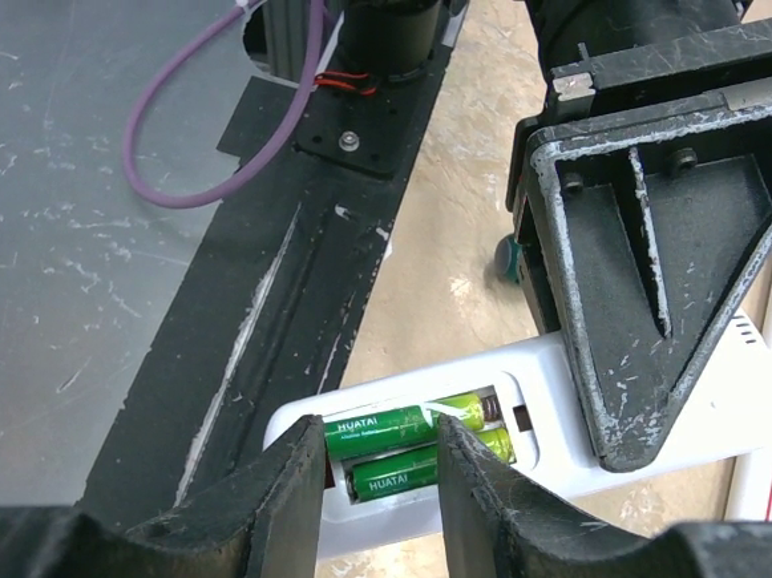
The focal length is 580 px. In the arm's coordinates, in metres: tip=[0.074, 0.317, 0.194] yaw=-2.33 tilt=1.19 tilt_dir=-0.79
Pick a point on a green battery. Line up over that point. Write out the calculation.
Green battery: pixel (384, 477)
Spot straight below the gripper: (382, 428)
Offset right in the picture ≈ 0.000 m
Offset up in the picture ≈ -0.012 m
Picture right, in the arm's axes = (cos(yaw), sin(yaw)) = (cos(-2.33), sin(-2.33)) = (-0.688, -0.725)
Picture up, in the arm's axes = (-sin(yaw), cos(yaw)) = (0.725, -0.688)
Move = offset right · picture right + offset up · picture up = 0.000 · (-0.688, -0.725) + (-0.012) · (0.725, -0.688) = (-0.009, 0.008) m
Goal = tip + move = (0.074, 0.317) + (-0.009, 0.008) = (0.065, 0.325) m
Distance to move = √((-0.009)² + 0.008²) = 0.012 m
Lined up before moving (within 0.02 m)? 0.012 < 0.02, so yes
